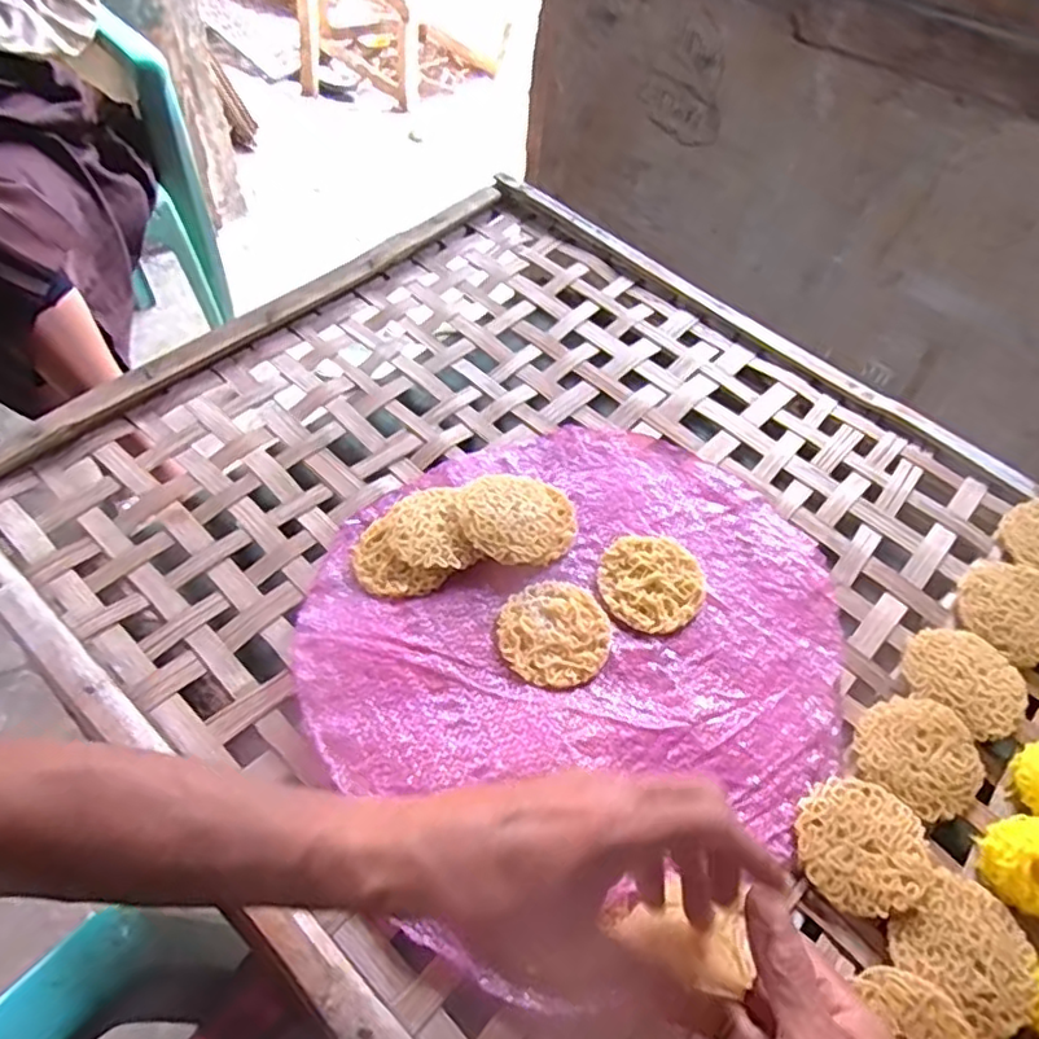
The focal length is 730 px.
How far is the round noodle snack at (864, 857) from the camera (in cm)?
42.0
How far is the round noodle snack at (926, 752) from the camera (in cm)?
45.4
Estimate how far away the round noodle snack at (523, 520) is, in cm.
52.8
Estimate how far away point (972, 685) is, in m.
0.479
